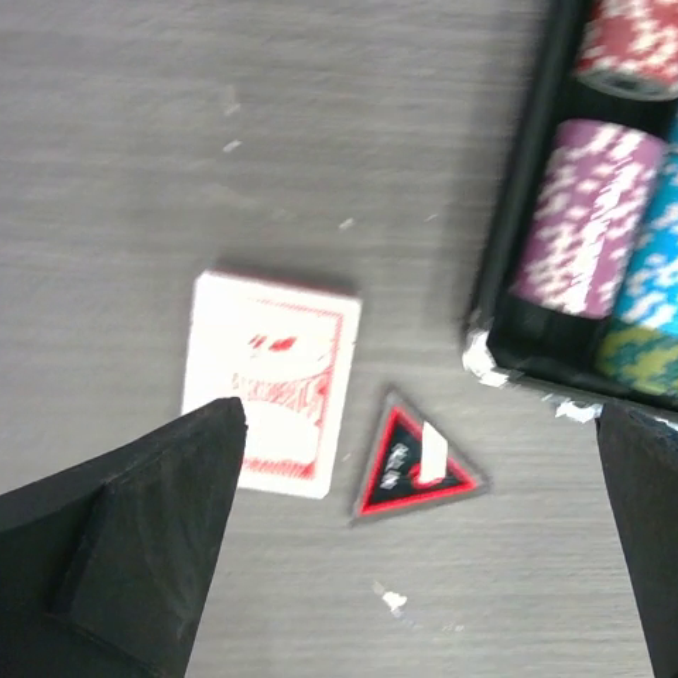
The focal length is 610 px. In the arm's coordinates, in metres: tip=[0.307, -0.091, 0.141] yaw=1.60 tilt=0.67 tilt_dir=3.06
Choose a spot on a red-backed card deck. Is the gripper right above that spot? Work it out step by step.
Red-backed card deck: at (270, 328)
Where the gripper would land: (396, 323)
Error right in the picture ≈ -0.052 m
Error up in the picture ≈ 0.002 m
Picture right, in the arm's axes = (cos(yaw), sin(yaw)) = (cos(1.60), sin(1.60)) = (-0.029, 1.000)
Picture up, in the arm's axes = (-sin(yaw), cos(yaw)) = (-1.000, -0.029)
Move = error right × picture right + error up × picture up = -0.052 × (-0.029, 1.000) + 0.002 × (-1.000, -0.029) = (0.000, -0.052) m
New position = tip + move = (0.307, -0.091) + (0.000, -0.052) = (0.307, -0.143) m
Length of the move = √(0.000² + (-0.052)²) = 0.052 m
Lined up (within 0.02 m)? 0.052 ≥ 0.02, so no
